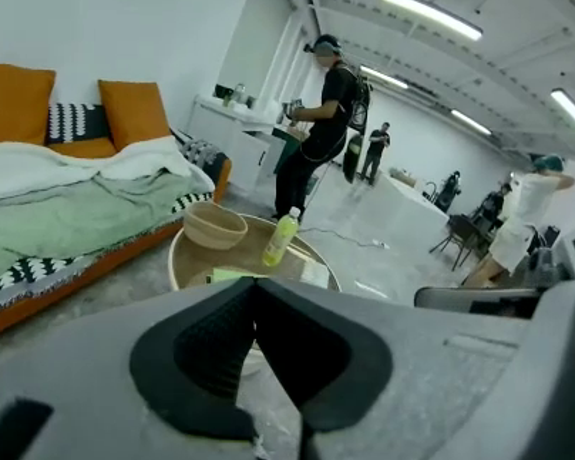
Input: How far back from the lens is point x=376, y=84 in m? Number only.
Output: 4.29
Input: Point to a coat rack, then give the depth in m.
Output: No coat rack in view.
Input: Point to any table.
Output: x=178, y=258
